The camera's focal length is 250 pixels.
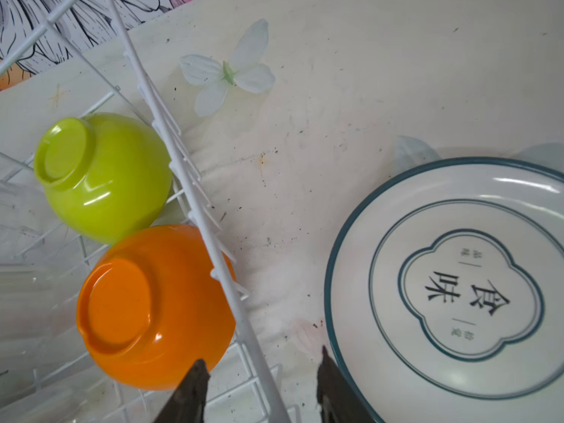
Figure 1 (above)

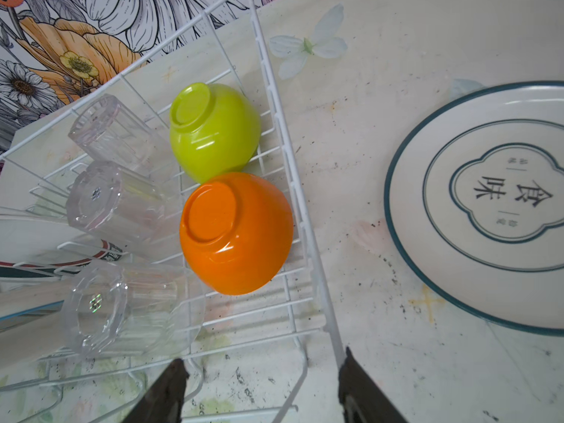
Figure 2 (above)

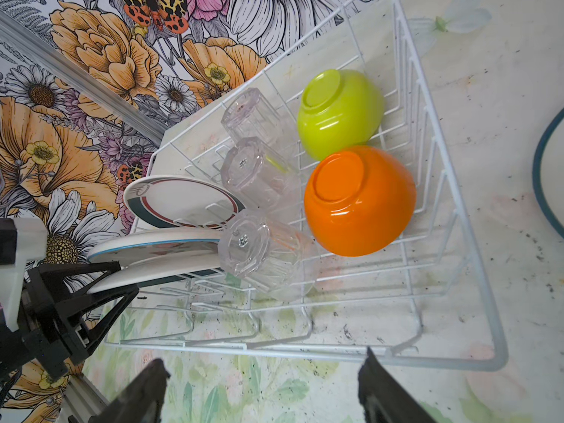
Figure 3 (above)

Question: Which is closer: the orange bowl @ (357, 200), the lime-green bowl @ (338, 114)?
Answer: The orange bowl

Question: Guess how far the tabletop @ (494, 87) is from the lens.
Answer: Roughly 285mm

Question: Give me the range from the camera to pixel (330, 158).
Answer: Roughly 269mm

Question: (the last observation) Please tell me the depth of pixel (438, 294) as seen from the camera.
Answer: Roughly 235mm

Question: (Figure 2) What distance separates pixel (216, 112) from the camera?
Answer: Roughly 257mm

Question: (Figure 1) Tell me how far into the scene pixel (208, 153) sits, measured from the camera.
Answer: Roughly 250mm

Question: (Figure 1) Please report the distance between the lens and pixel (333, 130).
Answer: Roughly 227mm

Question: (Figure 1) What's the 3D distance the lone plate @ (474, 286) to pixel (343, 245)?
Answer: Roughly 85mm

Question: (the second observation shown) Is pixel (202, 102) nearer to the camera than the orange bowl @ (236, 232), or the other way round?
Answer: The orange bowl @ (236, 232)

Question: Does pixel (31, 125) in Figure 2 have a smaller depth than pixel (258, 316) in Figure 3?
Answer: No

